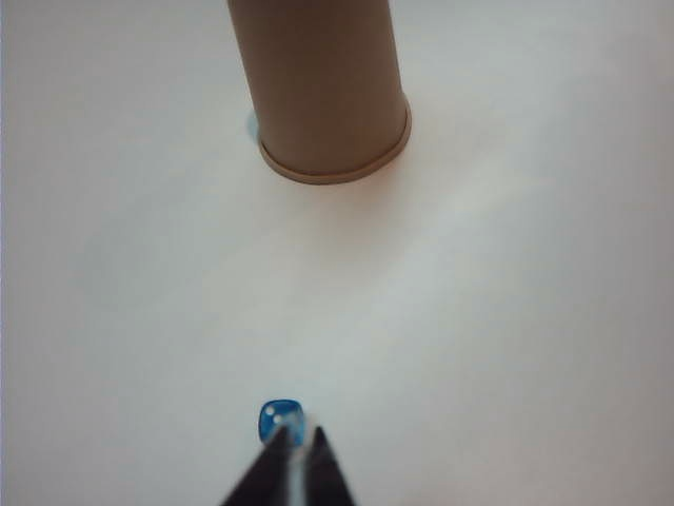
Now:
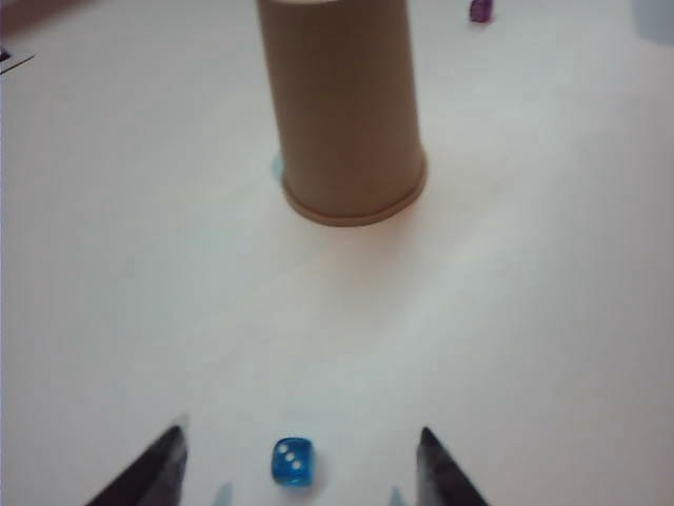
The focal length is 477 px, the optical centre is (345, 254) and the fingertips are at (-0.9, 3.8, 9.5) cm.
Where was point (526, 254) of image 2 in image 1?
[515, 203]
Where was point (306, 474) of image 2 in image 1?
[295, 435]
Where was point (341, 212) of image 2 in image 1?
[322, 169]
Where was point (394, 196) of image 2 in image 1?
[377, 150]
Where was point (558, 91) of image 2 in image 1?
[548, 33]
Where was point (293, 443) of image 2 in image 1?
[280, 405]
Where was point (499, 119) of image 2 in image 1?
[485, 65]
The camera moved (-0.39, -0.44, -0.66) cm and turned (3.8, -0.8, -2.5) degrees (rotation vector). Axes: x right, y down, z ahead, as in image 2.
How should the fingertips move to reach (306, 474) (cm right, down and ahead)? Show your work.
Match in image 1: (295, 435)
Lens distortion: small, but the shift is too small to rely on once the turn is undone
Depth by eye ≈ 14.4 cm
Right of the camera = (x − centre x) × depth / focal length = (306 − 345) × 14.4 / 477 = -1.2 cm
Down from the camera = (y − centre y) × depth / focal length = (474 − 254) × 14.4 / 477 = 6.6 cm
From the fingertips = (right, down, depth) − fingertips = (-1.2, 6.6, 14.4) − (-0.9, 3.8, 9.5) = (-0.3, 2.8, 4.9) cm
Would closing now pinch that exact spot? no
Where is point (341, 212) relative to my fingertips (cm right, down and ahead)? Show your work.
Match in image 1: (322, 169)
Lens distortion: small
With the camera's turn undone = (322, 169) rotated by (-3.8, 0.8, 2.5) degrees = (332, 201)
Disparity in y = 201 − 212 = -11 px
Pixels from centre = 201 − 254 = -53 px
Depth = (focal length × move down − pixels from centre × move ahead) / disparity = (477 × (-0.44) − (-53) × (-0.66)) / (-11) = (-209.88 − 34.98) / (-11) = -244.86 / (-11) = 22.3 cm
Right of the camera = (x − centre x) × depth / focal length = (341 − 345) × 22.3 / 477 = -0.2 cm
Down from the camera = (y − centre y) × depth / focal length = (212 − 254) × 22.3 / 477 = -2.0 cm
From the fingertips = (right, down, depth) − fingertips = (-0.2, -2.0, 22.3) − (-0.9, 3.8, 9.5) = (0.7, -5.8, 12.8) cm
Would closing now pinch that exact spot? no
